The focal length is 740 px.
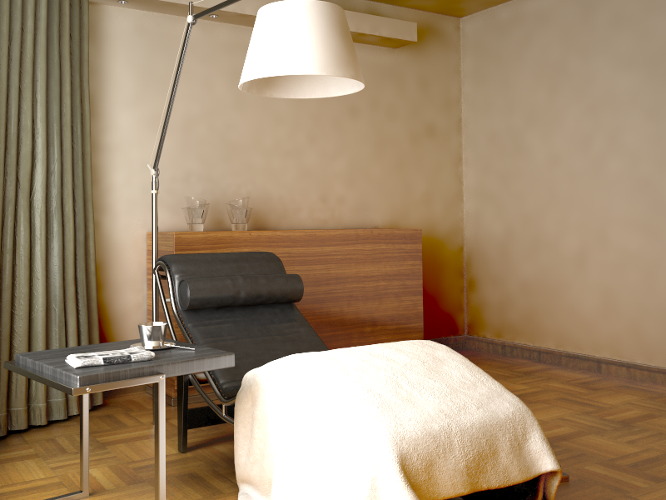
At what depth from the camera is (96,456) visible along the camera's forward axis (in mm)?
3012

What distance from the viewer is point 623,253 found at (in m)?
4.43

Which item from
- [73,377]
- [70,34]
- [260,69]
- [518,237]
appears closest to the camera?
[73,377]

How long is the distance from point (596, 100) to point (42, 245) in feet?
10.9

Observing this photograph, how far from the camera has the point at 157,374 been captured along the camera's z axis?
7.06 ft

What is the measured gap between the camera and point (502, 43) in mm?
5142

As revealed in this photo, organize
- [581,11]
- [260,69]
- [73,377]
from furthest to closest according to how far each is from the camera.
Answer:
1. [581,11]
2. [260,69]
3. [73,377]

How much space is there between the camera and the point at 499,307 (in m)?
5.27

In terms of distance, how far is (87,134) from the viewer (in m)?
3.75

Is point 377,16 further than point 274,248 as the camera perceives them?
Yes

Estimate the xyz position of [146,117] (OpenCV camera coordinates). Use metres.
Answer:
(-1.07, -0.76, 4.15)

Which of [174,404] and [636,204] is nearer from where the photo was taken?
[174,404]

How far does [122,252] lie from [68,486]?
167 centimetres

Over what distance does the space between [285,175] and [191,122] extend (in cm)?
70

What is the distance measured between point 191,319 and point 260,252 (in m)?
0.56

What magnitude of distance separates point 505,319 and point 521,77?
1685mm

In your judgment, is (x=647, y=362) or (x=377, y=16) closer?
(x=647, y=362)

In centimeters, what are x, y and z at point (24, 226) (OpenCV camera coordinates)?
(-140, -11, 330)

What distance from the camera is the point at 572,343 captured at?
15.6 feet

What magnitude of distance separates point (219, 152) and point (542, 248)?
2217mm

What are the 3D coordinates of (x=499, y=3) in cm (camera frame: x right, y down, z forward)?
(118, -174, 512)

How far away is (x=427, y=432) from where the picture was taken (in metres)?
2.04

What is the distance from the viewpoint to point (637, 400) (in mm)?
3886
